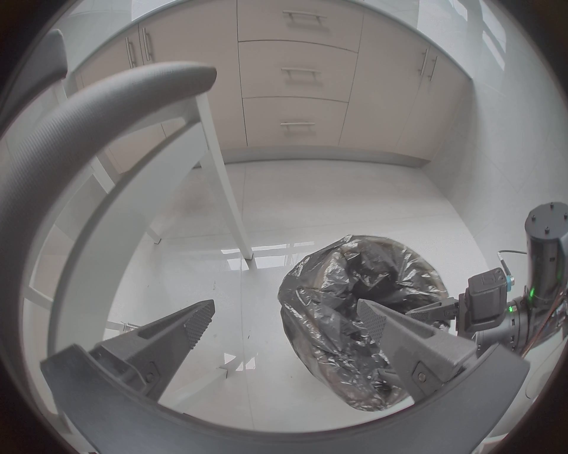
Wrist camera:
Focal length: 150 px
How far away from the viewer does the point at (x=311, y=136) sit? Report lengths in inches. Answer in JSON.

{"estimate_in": 25.9}

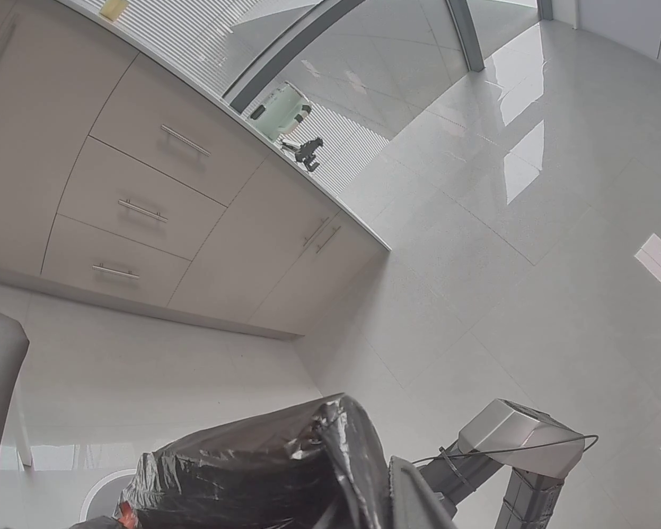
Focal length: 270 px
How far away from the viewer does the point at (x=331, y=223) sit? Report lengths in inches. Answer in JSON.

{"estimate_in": 43.9}

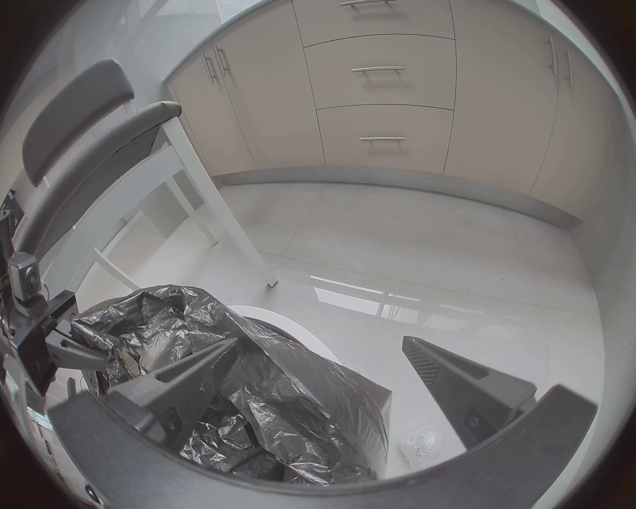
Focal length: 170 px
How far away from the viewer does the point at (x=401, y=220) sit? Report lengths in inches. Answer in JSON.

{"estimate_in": 21.1}

